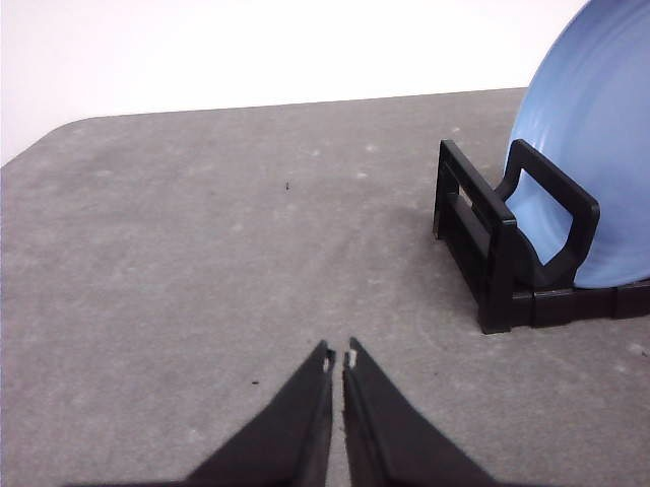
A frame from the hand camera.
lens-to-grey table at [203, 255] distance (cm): 37.1
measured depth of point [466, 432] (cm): 22.6
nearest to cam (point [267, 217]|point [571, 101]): point [571, 101]
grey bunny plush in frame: no
